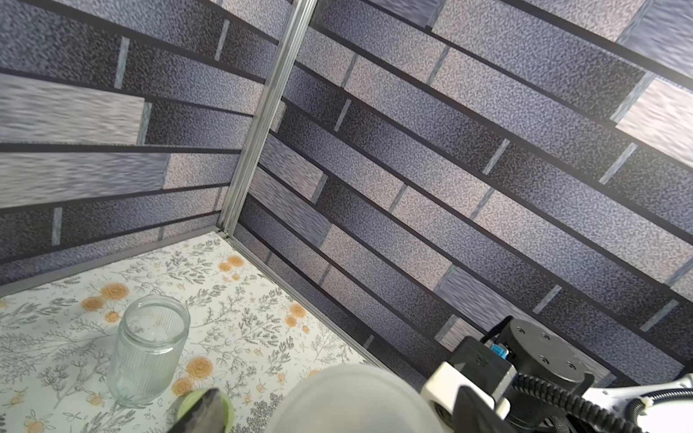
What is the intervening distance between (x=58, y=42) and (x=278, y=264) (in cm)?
61.2

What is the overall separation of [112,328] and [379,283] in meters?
0.54

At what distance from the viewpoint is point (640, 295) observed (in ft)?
1.84

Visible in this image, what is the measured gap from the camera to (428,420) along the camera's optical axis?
8.8cm

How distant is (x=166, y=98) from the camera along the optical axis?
54.6 centimetres

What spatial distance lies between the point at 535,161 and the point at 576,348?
0.36 metres

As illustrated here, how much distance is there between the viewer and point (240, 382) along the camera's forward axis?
49.8cm

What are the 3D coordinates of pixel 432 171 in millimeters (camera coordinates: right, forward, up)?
(182, 652, 88)

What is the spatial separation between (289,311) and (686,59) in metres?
0.81

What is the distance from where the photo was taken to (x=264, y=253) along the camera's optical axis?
87.1 centimetres

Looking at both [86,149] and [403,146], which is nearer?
[86,149]

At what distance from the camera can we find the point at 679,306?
542 mm

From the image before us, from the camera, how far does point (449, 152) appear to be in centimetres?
63.4

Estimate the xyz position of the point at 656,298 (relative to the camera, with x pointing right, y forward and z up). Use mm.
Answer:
(548, 551, -137)

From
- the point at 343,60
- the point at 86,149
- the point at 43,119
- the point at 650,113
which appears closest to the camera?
the point at 43,119

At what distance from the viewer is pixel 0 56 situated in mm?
341

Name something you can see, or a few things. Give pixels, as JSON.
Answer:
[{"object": "frosted lid", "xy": [357, 426]}, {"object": "pale green lid", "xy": [228, 412]}]

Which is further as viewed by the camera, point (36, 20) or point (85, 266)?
point (85, 266)
